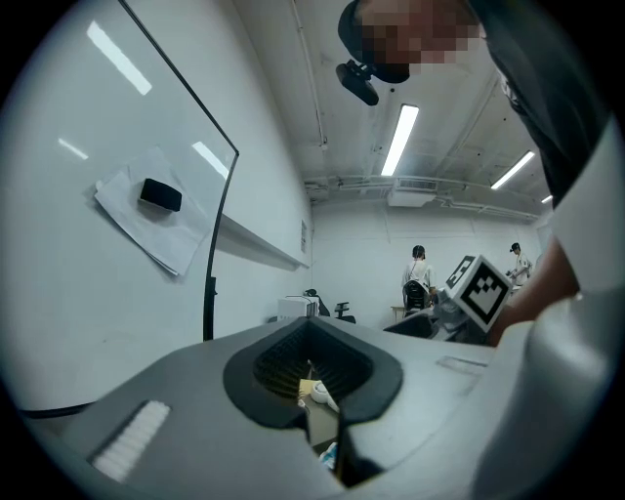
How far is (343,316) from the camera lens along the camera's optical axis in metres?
2.69

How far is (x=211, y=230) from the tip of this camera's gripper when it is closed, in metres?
0.53

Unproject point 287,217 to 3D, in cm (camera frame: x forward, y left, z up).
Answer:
(188.6, 32.4, 41.3)

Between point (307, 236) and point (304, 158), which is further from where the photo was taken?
point (307, 236)

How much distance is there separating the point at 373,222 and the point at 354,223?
460mm

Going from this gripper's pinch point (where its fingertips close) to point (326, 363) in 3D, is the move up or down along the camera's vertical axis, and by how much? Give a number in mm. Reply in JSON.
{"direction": "down", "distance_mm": 20}

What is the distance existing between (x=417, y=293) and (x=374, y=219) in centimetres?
224.4

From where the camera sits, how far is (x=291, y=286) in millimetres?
2301

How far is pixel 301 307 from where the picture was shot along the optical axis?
133.0cm

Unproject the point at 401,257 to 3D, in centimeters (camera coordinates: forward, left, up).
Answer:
(307.6, -205.3, -19.8)

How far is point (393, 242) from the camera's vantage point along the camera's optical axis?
126.15 inches

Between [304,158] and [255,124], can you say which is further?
[304,158]

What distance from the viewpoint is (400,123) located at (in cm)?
137.1

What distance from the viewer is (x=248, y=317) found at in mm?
1158

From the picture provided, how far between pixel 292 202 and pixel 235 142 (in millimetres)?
1366

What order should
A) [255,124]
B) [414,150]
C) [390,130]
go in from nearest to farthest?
1. [255,124]
2. [390,130]
3. [414,150]

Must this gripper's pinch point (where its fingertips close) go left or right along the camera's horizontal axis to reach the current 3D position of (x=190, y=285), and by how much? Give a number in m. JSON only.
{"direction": "left", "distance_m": 0.385}

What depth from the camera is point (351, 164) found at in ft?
9.15

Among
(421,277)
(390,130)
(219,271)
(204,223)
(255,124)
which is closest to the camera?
(204,223)

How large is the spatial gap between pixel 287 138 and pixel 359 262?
9.183 feet

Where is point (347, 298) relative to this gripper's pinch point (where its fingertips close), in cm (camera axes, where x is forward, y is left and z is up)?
(296.0, -75.0, -103.0)

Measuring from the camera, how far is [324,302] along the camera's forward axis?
312.9 centimetres

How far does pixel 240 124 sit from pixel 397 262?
3554 mm

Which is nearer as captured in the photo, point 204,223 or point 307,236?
point 204,223

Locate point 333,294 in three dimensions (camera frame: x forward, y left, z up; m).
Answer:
(3.143, -0.465, -1.009)

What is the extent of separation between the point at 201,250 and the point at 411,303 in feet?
7.19

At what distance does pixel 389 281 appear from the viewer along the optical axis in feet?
9.82
